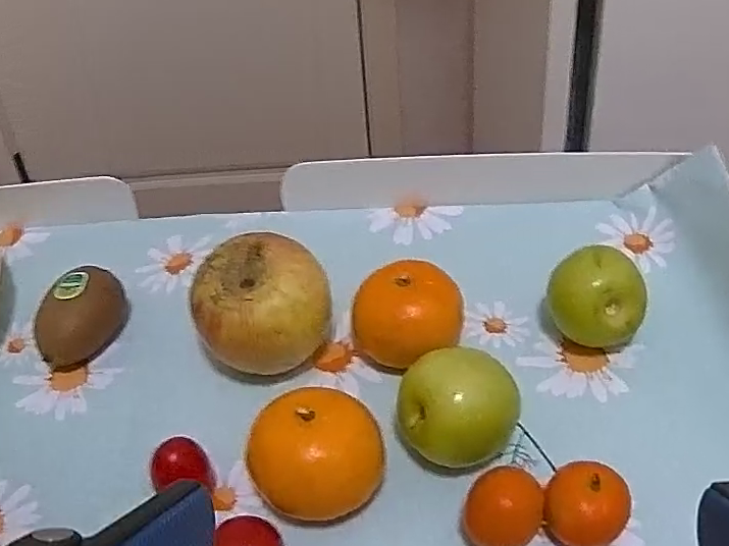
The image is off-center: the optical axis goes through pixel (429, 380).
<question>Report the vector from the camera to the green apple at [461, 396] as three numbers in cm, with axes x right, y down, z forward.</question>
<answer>(0.5, 3.8, 32.6)</answer>
